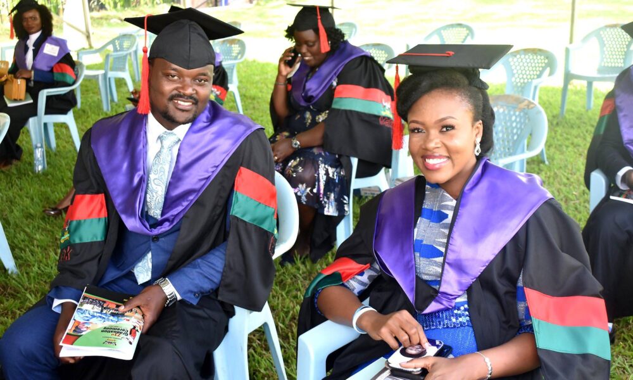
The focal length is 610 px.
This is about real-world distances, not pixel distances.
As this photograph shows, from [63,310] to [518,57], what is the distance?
501 cm

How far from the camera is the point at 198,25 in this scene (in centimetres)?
236

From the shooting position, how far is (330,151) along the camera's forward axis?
373 centimetres

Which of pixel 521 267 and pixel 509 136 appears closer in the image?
pixel 521 267

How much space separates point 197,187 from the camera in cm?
226

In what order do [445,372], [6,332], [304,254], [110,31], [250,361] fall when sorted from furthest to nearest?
[110,31] > [304,254] > [250,361] > [6,332] > [445,372]

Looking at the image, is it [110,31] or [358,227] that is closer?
[358,227]

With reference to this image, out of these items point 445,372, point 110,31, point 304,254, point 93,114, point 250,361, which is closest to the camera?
point 445,372

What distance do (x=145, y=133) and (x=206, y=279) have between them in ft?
2.05

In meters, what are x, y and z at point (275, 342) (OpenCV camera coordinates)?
(-0.16, 0.60, 2.41)

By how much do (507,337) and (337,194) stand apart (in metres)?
2.03

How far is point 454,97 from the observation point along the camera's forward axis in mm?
1825

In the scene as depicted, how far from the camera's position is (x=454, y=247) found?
1.78 meters

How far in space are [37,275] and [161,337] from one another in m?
2.01

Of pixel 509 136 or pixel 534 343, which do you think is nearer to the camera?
pixel 534 343

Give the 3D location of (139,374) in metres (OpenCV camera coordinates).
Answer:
(-0.54, 0.56, 1.87)

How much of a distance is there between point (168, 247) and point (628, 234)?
2008mm

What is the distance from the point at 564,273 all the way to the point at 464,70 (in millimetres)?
664

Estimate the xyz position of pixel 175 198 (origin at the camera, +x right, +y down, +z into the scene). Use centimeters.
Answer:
(-52, 3, 226)

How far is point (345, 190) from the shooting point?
3740mm

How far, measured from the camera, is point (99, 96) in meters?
8.62

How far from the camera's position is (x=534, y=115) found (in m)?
3.63

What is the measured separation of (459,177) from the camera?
6.22ft
